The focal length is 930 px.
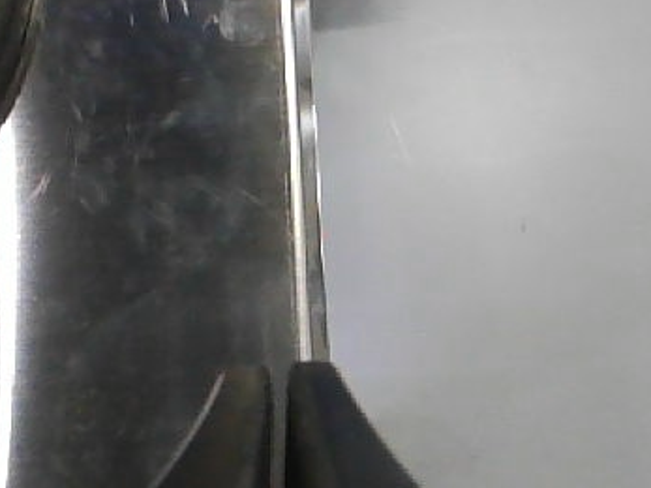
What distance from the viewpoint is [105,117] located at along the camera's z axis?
0.235 metres

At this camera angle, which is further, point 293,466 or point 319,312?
point 319,312

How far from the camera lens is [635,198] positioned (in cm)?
100.5

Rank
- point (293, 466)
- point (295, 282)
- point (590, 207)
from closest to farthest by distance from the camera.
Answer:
point (293, 466) → point (295, 282) → point (590, 207)

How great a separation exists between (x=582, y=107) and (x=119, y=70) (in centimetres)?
85.5

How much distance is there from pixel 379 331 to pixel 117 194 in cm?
77.8

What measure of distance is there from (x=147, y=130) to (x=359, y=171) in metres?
0.807

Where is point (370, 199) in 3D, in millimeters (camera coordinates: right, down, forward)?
(50, -49, 1025)

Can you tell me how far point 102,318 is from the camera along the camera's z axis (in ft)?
0.739

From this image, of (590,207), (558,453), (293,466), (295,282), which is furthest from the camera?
(590,207)

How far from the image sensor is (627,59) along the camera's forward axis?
1.025 metres

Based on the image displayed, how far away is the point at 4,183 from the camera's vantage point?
0.232 meters

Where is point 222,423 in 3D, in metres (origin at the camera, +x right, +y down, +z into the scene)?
(-0.011, 0.019, 0.100)

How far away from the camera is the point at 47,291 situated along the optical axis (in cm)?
22.7

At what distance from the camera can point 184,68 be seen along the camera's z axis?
238 millimetres

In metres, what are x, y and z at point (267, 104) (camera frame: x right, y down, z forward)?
(-0.015, -0.036, 0.236)

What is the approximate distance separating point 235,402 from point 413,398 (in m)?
0.884

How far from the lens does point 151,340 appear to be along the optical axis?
22.4cm

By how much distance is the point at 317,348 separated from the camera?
0.230m

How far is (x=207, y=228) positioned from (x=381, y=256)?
78.9cm

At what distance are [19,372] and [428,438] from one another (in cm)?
78.1

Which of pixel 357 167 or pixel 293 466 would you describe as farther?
pixel 357 167
